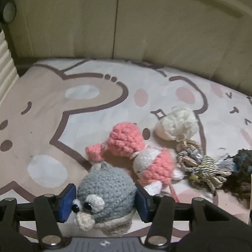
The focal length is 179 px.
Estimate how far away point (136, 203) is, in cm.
12.4
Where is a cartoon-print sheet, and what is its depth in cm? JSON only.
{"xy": [47, 119], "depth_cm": 30.0}
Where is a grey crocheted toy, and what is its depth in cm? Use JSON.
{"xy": [104, 198], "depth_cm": 12.0}
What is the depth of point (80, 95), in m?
0.33
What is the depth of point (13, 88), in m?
0.35
